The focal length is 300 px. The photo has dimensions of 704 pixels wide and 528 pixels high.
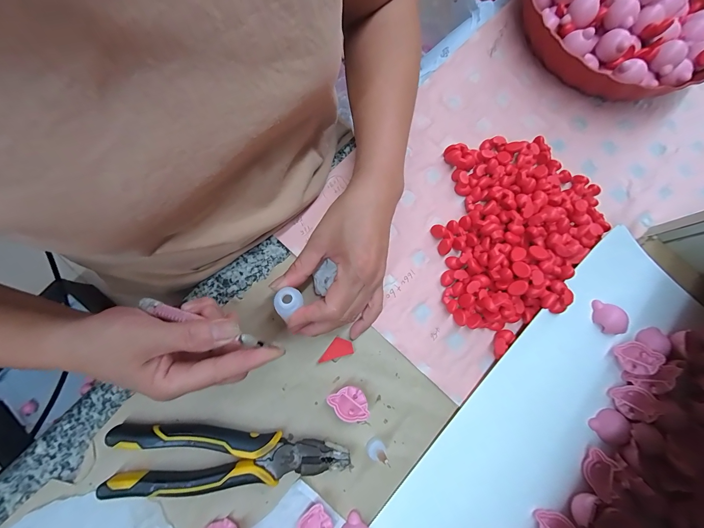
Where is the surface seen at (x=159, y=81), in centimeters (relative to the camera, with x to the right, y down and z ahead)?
(-10.1, -9.6, 15.9)

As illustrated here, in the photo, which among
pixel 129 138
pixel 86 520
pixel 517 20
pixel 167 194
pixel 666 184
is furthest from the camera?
pixel 517 20

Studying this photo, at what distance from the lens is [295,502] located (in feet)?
0.86

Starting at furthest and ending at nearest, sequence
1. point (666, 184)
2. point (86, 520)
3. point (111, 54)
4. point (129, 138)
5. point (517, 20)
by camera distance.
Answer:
point (517, 20)
point (666, 184)
point (86, 520)
point (129, 138)
point (111, 54)

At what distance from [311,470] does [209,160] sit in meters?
0.25

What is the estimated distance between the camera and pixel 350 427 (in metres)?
0.28

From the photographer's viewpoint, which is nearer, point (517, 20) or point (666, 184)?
point (666, 184)

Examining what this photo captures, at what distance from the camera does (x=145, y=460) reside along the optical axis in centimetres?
25.9

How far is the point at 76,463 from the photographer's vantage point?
257 millimetres

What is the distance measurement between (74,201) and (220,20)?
0.12 metres

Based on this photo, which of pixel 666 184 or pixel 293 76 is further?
pixel 666 184

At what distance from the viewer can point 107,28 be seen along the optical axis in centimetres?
13.4

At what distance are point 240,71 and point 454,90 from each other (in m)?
0.27

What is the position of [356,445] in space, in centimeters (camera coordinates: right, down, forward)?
(0.4, 16.4, 27.4)

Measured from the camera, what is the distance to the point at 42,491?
0.821 feet

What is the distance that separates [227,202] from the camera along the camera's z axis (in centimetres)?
24.2

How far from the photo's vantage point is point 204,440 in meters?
0.25

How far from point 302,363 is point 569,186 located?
346 mm

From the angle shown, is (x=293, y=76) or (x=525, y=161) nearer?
(x=293, y=76)

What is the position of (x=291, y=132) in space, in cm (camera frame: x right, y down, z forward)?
(-4.5, -9.8, 22.8)

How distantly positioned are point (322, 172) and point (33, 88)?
0.21m

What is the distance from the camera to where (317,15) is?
182 mm

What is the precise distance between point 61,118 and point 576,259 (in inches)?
15.63
